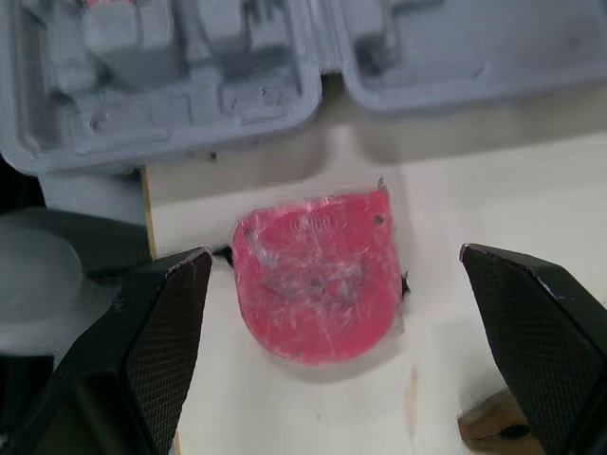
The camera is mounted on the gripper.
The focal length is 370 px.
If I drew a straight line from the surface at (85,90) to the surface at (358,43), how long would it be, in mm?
111 mm
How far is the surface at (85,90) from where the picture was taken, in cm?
15 cm
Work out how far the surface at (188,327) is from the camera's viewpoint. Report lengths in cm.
8 cm
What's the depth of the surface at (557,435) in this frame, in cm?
7 cm
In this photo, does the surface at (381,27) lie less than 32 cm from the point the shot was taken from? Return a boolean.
True
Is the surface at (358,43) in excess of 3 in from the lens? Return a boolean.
True
